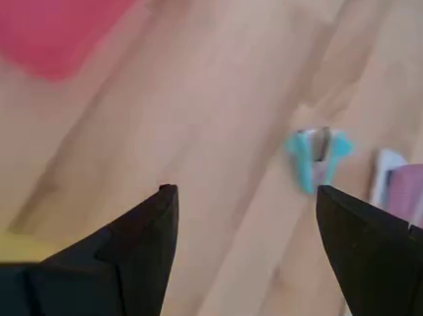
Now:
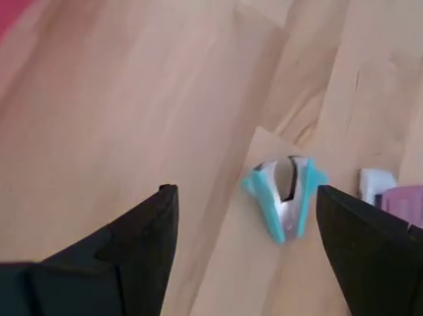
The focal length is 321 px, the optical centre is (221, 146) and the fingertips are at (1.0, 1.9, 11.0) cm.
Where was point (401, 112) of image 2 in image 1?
[419, 108]
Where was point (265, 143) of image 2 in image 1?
[305, 115]
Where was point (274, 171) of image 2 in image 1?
[310, 138]
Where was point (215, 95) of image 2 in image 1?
[271, 74]
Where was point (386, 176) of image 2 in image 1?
[397, 157]
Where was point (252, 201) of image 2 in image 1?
[290, 159]
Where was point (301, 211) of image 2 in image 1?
[328, 170]
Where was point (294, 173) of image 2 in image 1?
[326, 141]
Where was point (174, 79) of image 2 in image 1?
[243, 57]
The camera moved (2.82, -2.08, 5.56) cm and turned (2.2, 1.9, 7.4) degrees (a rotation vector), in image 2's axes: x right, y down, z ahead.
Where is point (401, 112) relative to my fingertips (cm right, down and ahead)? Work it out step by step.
Match in image 1: (419, 108)
Lens distortion: small
Without the rotation = (419, 108) rotated by (-2.2, -1.9, -7.4) degrees = (398, 97)
Parallax in y = 97 − 112 = -15 px
Pixels from centre = 97 − 146 = -49 px
Depth = (focal length × move down − pixels from centre × move ahead) / parallax = (321 × (-2.08) − (-49) × 5.56) / (-15) = (-667.68 − (-272.44)) / (-15) = -395.24 / (-15) = 26.3 cm
Right of the camera ≈ 14.9 cm
Down from the camera ≈ -2.8 cm
Offset = (right, down, depth) − fingertips = (14.9, -2.8, 26.3) − (1.0, 1.9, 11.0) = (13.9, -4.7, 15.3) cm
Would closing now pinch that exact spot? no
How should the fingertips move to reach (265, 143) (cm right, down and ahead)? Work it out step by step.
Match in image 1: (305, 115)
Lens distortion: small
Without the rotation = (305, 115) rotated by (-2.2, -1.9, -7.4) degrees = (290, 118)
Parallax in x = 290 − 265 = 25 px
Pixels from centre = 290 − 221 = 69 px
Depth = (focal length × move right − pixels from centre × move ahead) / parallax = (321 × 2.82 − 69 × 5.56) / 25 = (905.22 − 383.64) / 25 = 521.58 / 25 = 20.9 cm
Right of the camera = (x − centre x) × depth / focal length = (265 − 221) × 20.9 / 321 = 2.9 cm
Down from the camera = (y − centre y) × depth / focal length = (143 − 146) × 20.9 / 321 = -0.2 cm
Offset = (right, down, depth) − fingertips = (2.9, -0.2, 20.9) − (1.0, 1.9, 11.0) = (1.9, -2.1, 9.9) cm
Would closing now pinch that exact spot? no
